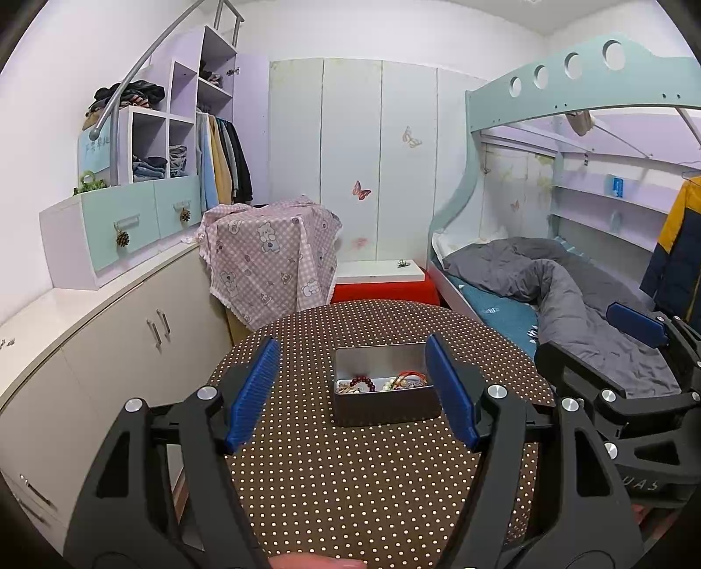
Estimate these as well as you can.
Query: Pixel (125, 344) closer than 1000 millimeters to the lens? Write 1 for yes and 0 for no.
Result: 1
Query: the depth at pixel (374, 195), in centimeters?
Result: 174 centimeters or so.
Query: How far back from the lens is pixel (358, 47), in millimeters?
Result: About 1363 millimeters.
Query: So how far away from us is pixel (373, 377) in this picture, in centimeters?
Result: I'd estimate 39 centimeters.
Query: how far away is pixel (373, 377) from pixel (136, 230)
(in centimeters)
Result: Roughly 89 centimeters.
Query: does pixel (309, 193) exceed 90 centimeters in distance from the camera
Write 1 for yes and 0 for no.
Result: 1
